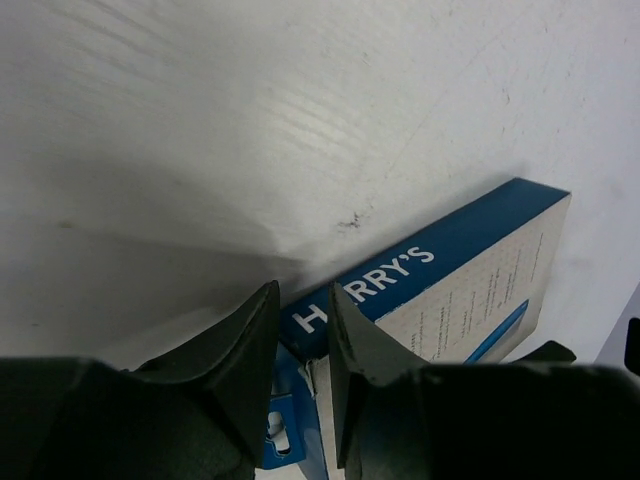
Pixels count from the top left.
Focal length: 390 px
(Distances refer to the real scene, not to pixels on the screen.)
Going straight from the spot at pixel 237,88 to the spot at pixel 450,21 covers 10.1 cm.
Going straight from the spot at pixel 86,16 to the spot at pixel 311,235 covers 10.0 cm.
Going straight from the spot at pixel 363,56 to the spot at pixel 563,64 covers 16.0 cm.
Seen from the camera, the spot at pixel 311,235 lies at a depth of 16.1 cm.
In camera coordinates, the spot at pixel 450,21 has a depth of 16.1 cm.
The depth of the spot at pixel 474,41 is 17.5 cm.
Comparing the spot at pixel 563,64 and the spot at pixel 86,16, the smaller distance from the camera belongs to the spot at pixel 86,16.
